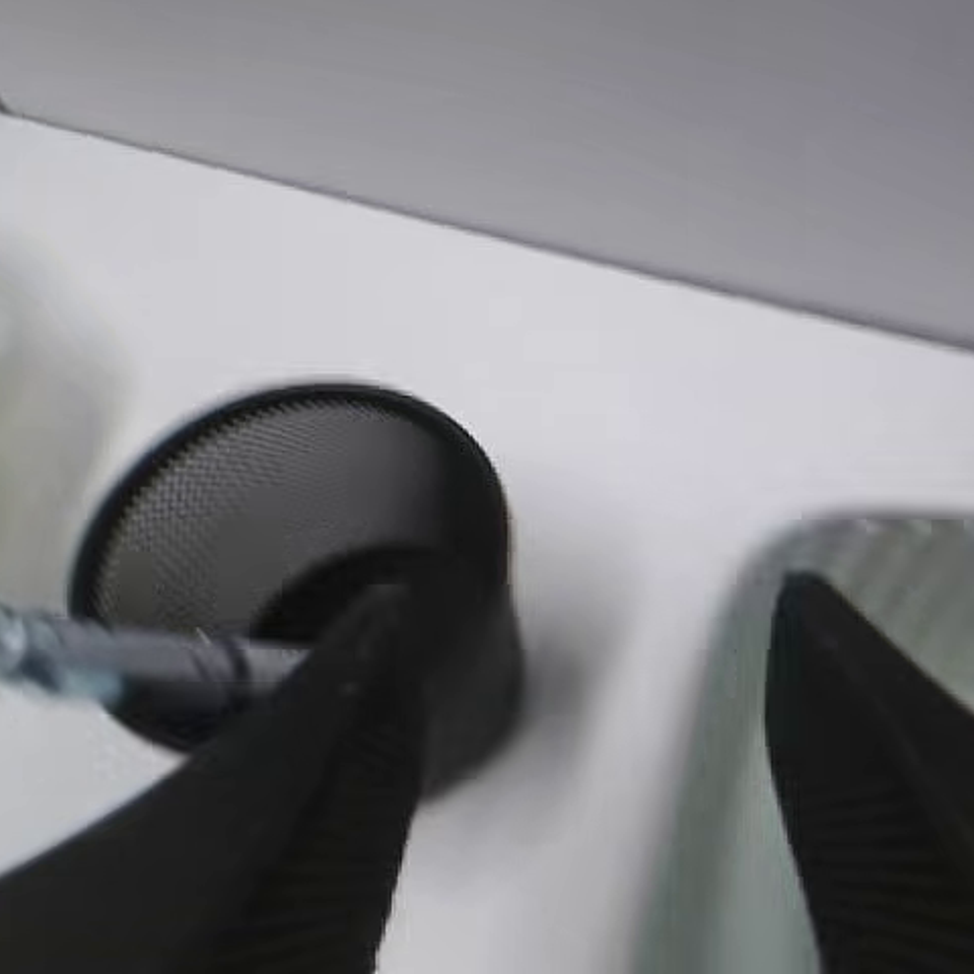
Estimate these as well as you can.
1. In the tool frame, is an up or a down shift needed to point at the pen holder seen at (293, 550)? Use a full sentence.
For pointing at the pen holder seen at (293, 550), the required vertical shift in the end effector's frame is down.
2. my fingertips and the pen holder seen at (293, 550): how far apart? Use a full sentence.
The separation between the fingertips and the pen holder seen at (293, 550) measures 16.0 centimetres.
